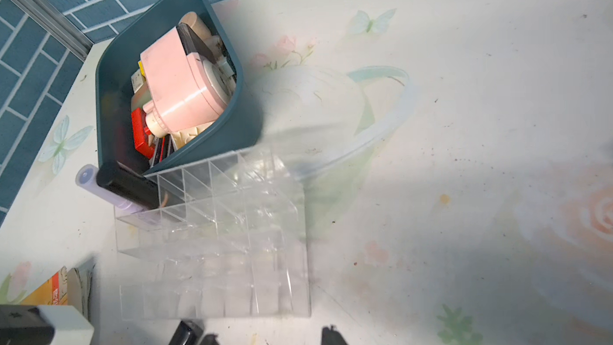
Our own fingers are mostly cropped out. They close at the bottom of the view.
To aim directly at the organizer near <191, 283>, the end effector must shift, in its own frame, down.
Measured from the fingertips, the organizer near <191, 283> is 7.2 in away.
